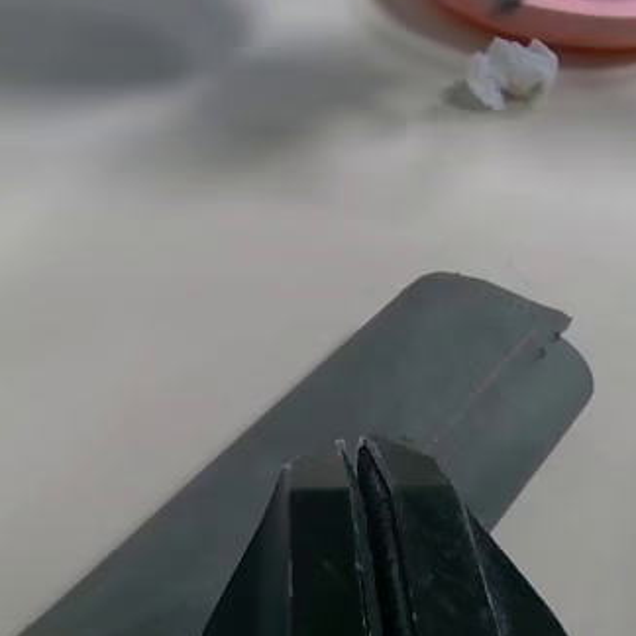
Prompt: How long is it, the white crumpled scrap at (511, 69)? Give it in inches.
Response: About 1.6 inches

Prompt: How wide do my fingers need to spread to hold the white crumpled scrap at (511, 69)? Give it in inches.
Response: About 0.9 inches

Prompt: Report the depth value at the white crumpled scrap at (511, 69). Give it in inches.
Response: About 13.6 inches

